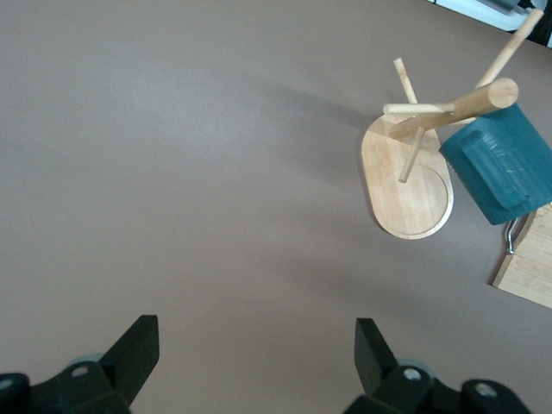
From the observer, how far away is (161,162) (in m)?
0.581

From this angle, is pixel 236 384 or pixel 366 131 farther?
pixel 236 384

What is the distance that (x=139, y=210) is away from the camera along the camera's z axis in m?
0.592

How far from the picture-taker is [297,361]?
61.7 cm

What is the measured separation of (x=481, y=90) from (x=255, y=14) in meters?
0.404

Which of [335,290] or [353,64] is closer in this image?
[353,64]

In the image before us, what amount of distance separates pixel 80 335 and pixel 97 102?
430 millimetres

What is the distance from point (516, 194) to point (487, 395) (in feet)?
0.827

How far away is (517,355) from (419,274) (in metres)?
0.239

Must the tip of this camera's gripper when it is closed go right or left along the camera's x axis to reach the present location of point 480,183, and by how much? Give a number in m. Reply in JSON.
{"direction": "right", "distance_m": 0.200}

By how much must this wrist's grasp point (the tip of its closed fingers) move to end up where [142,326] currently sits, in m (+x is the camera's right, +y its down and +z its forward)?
(-0.046, -0.015, -0.027)

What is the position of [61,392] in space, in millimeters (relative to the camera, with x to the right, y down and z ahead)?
(-64, 53, 97)

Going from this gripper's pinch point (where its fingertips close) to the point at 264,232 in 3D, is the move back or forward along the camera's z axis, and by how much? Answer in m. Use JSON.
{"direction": "forward", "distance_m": 0.426}

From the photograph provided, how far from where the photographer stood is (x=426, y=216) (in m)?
0.572

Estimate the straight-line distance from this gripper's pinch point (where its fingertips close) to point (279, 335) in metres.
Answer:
0.478

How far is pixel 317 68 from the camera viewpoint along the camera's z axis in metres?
0.557

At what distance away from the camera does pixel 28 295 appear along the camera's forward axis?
2.020 ft

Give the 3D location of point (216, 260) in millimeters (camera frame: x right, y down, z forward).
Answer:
(-112, 90, 599)

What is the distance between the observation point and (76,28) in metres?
0.559

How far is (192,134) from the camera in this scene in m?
0.575

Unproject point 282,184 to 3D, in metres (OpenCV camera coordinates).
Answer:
(0.007, -0.046, 0.580)

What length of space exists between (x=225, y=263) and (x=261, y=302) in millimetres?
96

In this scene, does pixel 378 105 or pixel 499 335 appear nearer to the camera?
pixel 378 105

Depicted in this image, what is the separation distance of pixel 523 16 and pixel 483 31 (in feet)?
0.233

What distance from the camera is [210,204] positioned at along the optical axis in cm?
58.7
